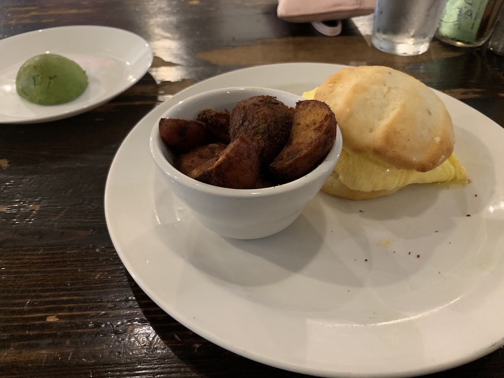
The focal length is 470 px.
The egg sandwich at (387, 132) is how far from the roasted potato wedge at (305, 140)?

~2.8 inches

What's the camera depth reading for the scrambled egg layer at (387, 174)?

~12.3 inches

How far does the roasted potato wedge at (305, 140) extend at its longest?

~1.9 inches

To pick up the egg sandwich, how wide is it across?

~3.8 inches

